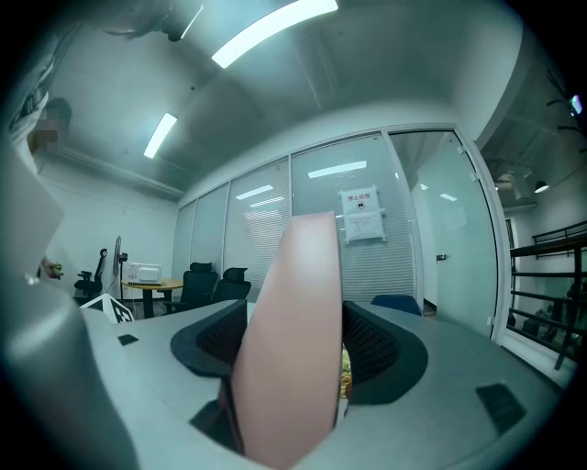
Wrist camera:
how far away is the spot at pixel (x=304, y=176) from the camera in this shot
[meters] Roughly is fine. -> 1.49 meters.
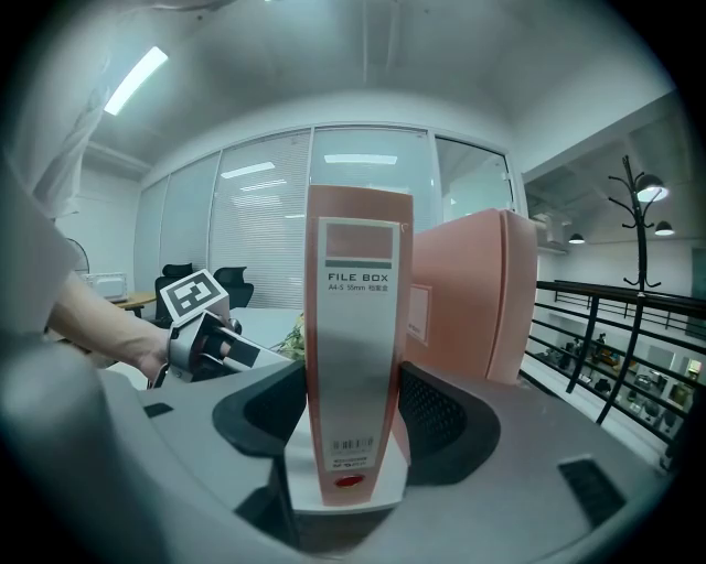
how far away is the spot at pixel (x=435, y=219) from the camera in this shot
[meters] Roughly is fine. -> 1.28 meters.
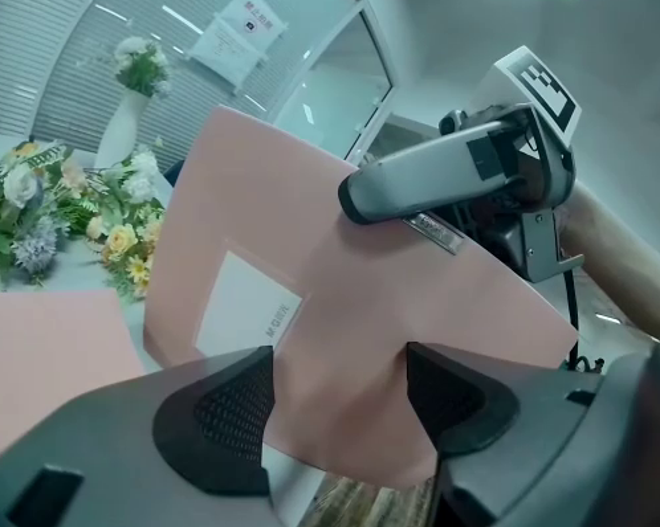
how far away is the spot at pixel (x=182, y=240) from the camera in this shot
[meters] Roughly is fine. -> 0.12 meters.
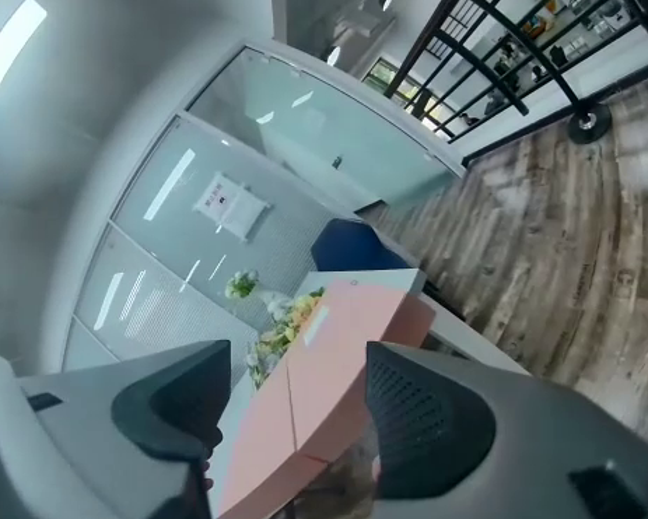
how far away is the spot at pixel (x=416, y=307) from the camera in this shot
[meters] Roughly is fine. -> 0.26 meters.
